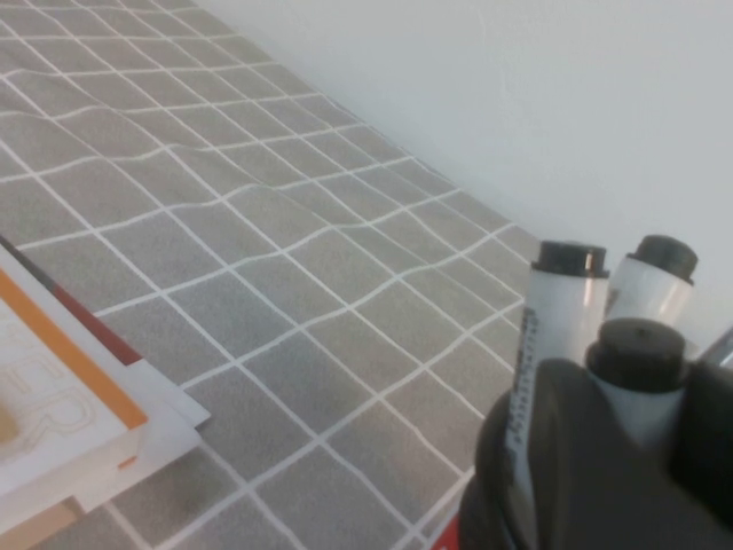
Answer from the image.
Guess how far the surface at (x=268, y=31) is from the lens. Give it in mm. 598
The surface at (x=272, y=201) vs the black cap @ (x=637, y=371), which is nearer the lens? black cap @ (x=637, y=371)
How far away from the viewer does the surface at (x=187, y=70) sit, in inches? 19.8
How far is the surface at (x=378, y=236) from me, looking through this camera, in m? 0.411
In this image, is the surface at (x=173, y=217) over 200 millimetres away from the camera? yes
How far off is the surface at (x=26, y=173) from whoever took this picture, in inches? 13.2
